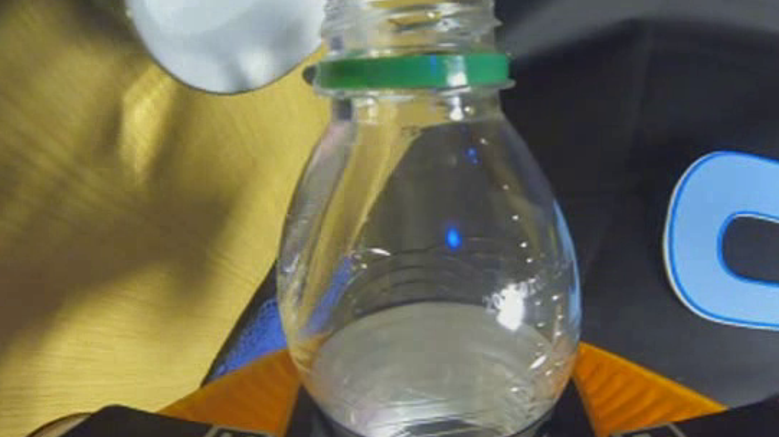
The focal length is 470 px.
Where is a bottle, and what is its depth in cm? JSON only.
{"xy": [426, 262], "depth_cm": 8.4}
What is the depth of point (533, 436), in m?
0.100
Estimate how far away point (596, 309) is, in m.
0.551
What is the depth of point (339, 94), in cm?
8.3
